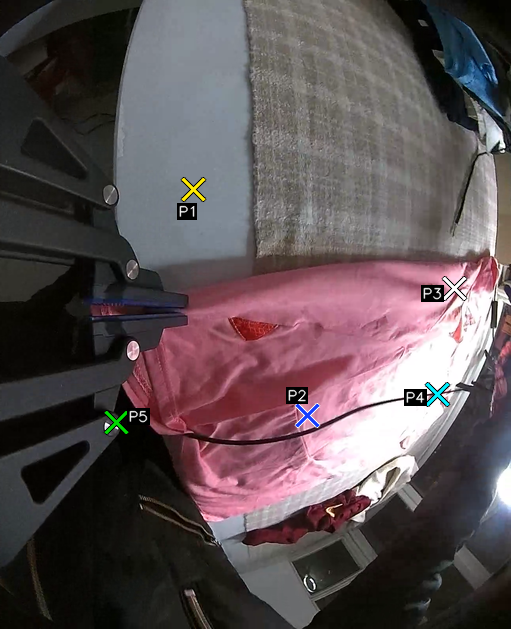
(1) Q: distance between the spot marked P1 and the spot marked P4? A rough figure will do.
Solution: Approx. 509 millimetres
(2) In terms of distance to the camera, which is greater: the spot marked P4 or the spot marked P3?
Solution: The spot marked P4
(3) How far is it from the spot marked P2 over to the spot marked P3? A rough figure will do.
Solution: Approx. 247 millimetres
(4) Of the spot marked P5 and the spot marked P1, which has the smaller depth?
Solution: The spot marked P5
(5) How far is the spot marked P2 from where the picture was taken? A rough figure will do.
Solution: Approx. 206 millimetres
